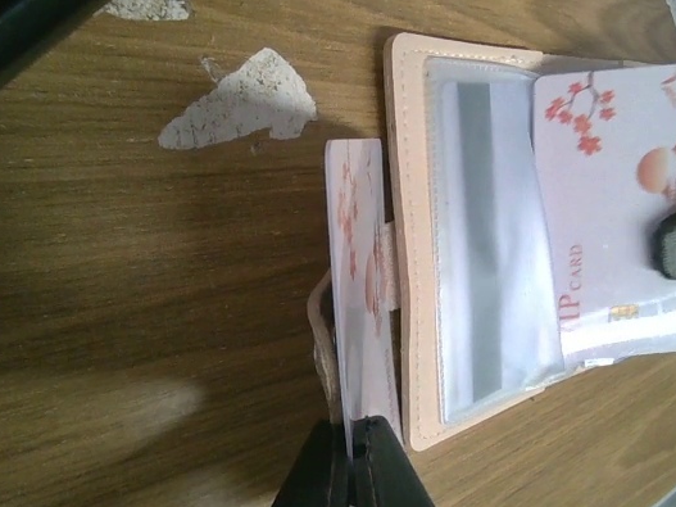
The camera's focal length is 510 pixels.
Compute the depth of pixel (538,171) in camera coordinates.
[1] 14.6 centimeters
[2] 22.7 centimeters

1

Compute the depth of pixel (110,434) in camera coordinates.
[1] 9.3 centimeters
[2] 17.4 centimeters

1

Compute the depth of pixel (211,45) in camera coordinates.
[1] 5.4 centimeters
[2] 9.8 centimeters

2

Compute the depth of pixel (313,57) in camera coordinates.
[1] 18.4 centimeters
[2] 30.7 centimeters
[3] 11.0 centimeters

3

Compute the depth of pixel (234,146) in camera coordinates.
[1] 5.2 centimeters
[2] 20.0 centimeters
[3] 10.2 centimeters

3

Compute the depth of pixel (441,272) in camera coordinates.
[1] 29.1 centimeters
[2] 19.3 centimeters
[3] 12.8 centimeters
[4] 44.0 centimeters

3

